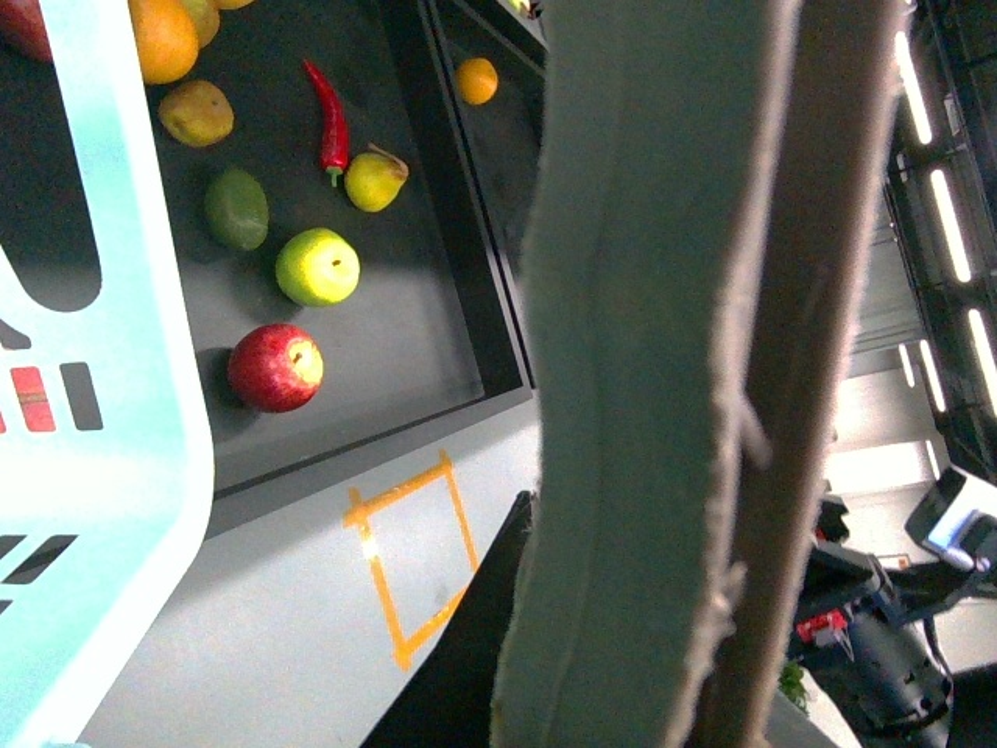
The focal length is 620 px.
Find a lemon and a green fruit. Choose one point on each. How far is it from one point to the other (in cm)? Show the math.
Lemon: at (195, 109), depth ≈ 54.6 cm
Green fruit: at (237, 211), depth ≈ 56.1 cm
Difference across the image ≈ 9.2 cm
Depth difference = 56.1 - 54.6 = 1.5 cm
Distance = √(difference across the image² + depth difference²) = √(9.2² + 1.5²) = 9.3 cm
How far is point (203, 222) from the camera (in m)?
0.58
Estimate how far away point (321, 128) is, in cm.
76.7
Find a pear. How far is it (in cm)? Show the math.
Pixel: (376, 175)
Opposite edges: (357, 205), (388, 153)
Size in the image = √((388 - 357)² + (205 - 153)²) = 61 px
Physical size ≈ 7.6 cm
Distance = focal length × physical size / size in the image = 620 × 7.6 / 61 = 77.2 cm
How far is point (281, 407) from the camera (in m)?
0.56
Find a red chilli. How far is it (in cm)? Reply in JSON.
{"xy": [334, 156], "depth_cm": 74.4}
